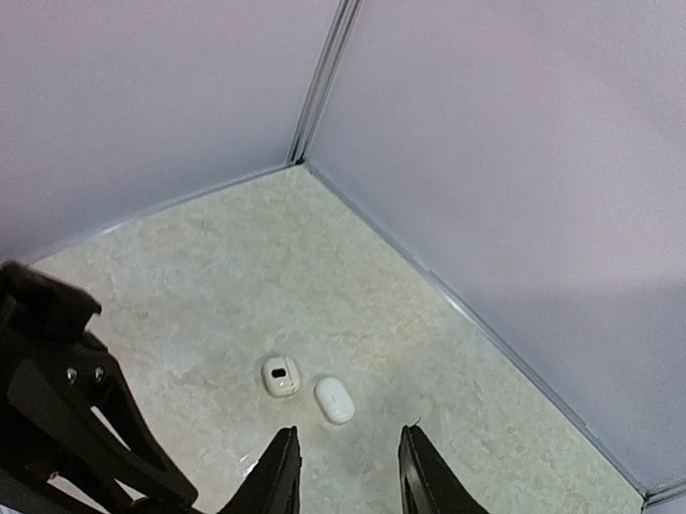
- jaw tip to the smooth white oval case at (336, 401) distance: 387 millimeters
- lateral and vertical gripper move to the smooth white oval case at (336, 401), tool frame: left 11 millimeters, down 277 millimeters
